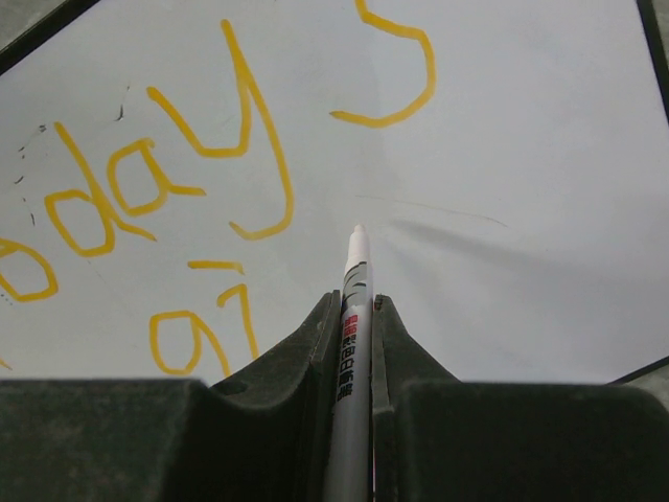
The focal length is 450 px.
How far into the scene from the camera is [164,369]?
0.24 m

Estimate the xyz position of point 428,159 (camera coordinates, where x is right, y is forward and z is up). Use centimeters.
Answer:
(4.0, 19.0, 3.9)

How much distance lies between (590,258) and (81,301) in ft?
0.81

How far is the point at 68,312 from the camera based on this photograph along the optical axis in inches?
8.93

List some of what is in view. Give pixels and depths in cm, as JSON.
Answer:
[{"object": "white marker", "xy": [352, 314], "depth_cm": 13.0}]

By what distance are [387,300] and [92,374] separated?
0.602ft

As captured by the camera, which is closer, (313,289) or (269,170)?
(269,170)

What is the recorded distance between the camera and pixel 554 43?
6.59 inches

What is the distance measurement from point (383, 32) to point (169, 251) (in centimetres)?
13.0

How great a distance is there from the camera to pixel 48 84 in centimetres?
17.9

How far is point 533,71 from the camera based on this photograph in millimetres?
172

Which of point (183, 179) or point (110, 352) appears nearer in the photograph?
point (183, 179)

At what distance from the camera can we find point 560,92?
6.92 inches

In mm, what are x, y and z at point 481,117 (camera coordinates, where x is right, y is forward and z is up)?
(61, 181, 55)

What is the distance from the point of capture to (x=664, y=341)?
23.6 cm

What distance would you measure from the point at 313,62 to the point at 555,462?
0.554ft

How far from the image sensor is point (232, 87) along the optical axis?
0.584 feet

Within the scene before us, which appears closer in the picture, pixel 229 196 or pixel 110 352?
pixel 229 196
